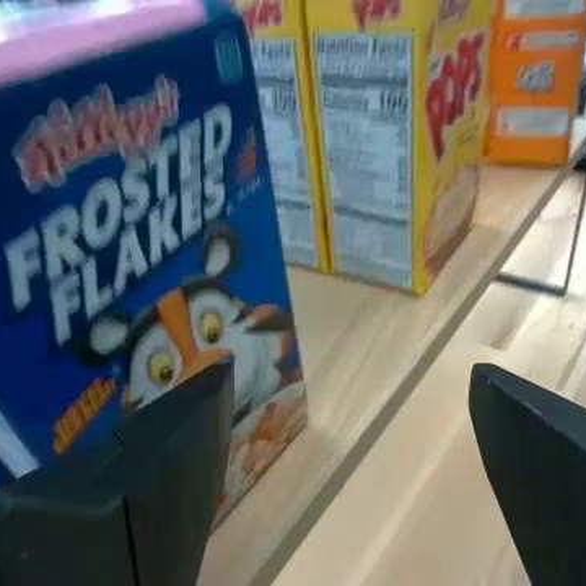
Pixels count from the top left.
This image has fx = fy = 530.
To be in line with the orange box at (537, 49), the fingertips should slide 10.5 centimetres right.
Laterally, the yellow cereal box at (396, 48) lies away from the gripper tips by 1.6 centimetres right.
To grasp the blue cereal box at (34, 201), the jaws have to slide left.
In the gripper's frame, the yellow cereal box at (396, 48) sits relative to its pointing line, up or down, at 7.3 centimetres up.
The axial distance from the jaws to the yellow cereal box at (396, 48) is 8.6 centimetres.
